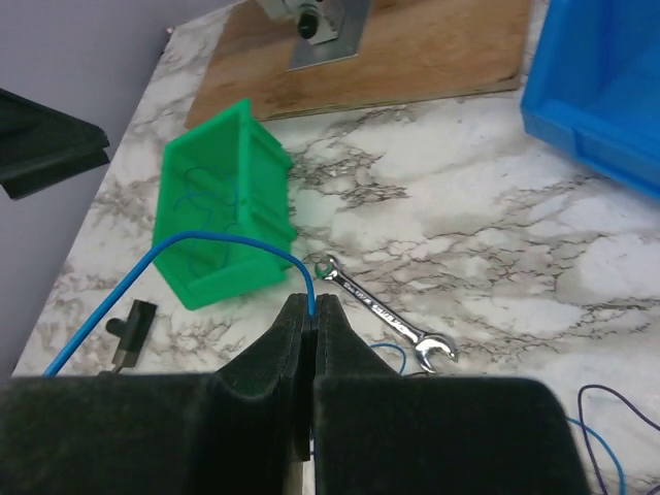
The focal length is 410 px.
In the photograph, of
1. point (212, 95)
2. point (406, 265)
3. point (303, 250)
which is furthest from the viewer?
point (212, 95)

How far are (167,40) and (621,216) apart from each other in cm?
83.8

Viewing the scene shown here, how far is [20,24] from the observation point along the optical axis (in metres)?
0.61

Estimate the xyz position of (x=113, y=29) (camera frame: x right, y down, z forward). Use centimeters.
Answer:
(-39.2, -39.5, 71.7)

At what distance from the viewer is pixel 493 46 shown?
356 mm

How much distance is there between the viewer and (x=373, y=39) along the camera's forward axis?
1.433ft

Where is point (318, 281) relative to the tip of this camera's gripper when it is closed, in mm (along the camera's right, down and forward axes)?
(-8, 9, 228)

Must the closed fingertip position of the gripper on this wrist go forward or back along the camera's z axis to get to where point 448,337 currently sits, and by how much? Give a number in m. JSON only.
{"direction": "forward", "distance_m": 0.149}

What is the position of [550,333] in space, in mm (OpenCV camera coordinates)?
(144, 56, 267)

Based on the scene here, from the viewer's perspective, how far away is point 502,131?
336 mm

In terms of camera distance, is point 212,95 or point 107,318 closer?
point 107,318

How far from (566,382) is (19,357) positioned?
0.78 m

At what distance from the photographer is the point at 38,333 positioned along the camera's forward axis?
1.956 ft

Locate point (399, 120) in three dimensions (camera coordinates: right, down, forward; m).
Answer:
(0.065, -0.127, 0.396)

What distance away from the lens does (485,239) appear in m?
0.31

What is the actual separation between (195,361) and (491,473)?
0.43m

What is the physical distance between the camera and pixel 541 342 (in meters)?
0.27

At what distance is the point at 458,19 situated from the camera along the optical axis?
0.39m

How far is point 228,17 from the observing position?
2.142 feet

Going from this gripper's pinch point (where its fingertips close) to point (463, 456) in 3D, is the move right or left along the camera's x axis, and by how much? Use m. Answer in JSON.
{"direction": "right", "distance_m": 0.016}

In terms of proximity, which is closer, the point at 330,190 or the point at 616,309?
the point at 616,309

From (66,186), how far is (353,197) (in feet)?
1.83

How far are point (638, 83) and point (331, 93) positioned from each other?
0.900 ft

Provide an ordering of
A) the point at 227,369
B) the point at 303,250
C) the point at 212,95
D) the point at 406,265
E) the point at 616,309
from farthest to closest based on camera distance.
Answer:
the point at 212,95
the point at 303,250
the point at 406,265
the point at 616,309
the point at 227,369

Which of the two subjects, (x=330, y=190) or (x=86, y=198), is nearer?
(x=330, y=190)

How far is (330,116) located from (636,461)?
387 mm

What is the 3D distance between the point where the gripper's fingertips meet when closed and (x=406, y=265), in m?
0.20
